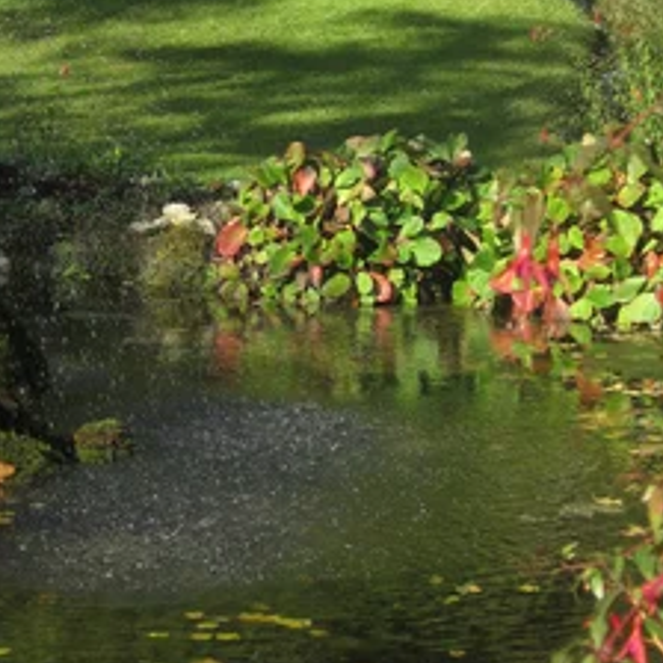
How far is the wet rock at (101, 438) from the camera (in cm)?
951.6
